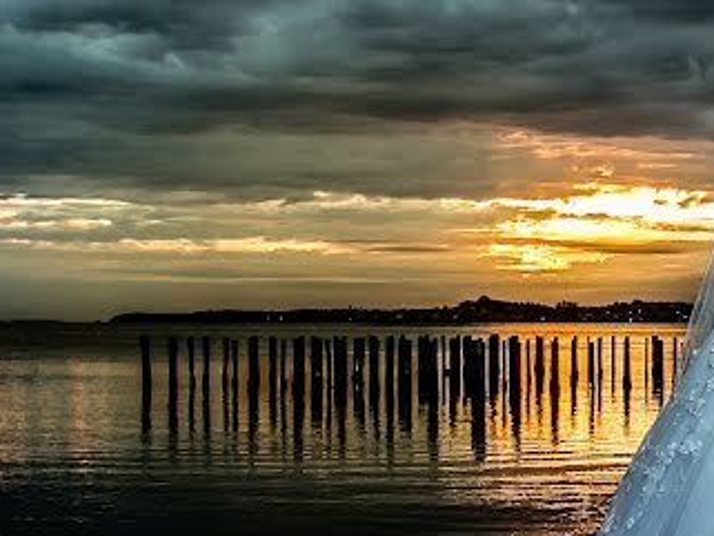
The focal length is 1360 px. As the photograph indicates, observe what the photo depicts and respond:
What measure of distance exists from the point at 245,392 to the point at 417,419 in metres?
13.8

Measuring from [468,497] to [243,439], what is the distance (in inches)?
483

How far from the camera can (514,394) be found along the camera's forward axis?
37.1 metres

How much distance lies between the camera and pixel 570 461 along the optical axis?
888 inches

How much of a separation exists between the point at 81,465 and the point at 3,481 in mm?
2420

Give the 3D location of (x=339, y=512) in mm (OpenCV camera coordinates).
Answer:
(-212, 3032, 17026)

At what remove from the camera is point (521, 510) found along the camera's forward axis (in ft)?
53.7

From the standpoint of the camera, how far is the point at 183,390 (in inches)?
2006

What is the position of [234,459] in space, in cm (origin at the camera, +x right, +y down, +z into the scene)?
(-213, 342, 2483)

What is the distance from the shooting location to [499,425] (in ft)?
105

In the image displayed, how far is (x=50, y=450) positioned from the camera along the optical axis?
27279mm

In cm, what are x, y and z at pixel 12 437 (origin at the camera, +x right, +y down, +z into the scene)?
(-723, 366, 3072)

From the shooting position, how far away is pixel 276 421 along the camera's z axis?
3465cm

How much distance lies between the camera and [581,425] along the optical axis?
1214 inches

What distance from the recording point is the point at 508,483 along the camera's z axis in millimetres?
19469
